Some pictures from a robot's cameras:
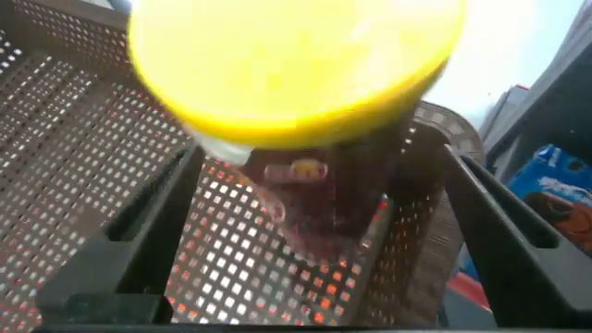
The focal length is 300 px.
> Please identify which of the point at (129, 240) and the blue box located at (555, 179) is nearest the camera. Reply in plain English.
the point at (129, 240)
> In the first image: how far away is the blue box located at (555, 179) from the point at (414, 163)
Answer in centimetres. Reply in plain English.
Approximately 34.7 centimeters.
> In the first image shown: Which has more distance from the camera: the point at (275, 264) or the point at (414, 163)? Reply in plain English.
The point at (275, 264) is more distant.
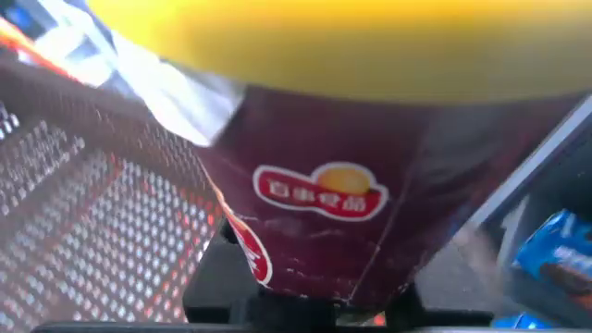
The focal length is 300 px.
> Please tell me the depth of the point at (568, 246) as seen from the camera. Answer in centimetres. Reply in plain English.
The depth is 42.3 centimeters.
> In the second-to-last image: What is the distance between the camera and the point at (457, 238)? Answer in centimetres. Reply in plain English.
I'd say 19.1 centimeters.
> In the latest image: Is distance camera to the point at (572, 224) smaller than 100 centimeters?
Yes.
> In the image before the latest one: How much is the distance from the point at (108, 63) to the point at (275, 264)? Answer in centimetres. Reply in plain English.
Somewhere around 29.9 centimeters.
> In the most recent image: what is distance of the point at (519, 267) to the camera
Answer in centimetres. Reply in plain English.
The point at (519, 267) sits about 47.8 centimeters away.
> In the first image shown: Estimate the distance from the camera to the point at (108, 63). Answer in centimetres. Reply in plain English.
35.8 centimeters, roughly.
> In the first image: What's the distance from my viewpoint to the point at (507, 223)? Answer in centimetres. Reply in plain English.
Around 8.4 centimeters.
